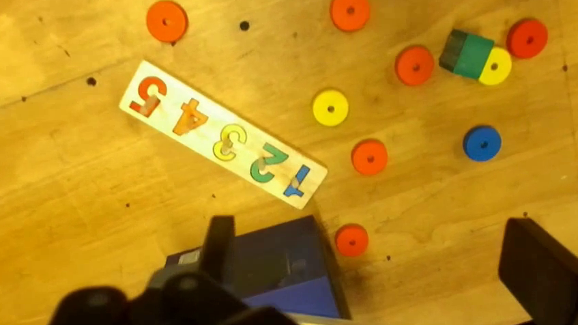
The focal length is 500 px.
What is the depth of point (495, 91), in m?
0.51
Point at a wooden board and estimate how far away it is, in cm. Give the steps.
Pixel: (164, 103)
Opposite edges: (130, 83), (317, 189)
Span in pixels = sqrt((317 - 130)^2 + (189 - 83)^2) = 215 px
Real span: about 21.5 cm
Depth = focal length * real span / span in pixels = 500 * 21.5 / 215 = 50.0 cm
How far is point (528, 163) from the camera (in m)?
0.54
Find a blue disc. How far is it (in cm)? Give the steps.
Pixel: (482, 140)
Opposite edges: (463, 143), (501, 143)
Span in pixels = 501 - 463 = 38 px
Real span: about 3.9 cm
Depth = focal length * real span / span in pixels = 500 * 3.9 / 38 = 51.3 cm
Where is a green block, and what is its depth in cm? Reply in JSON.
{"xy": [480, 45], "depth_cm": 45.0}
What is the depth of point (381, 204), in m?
0.55
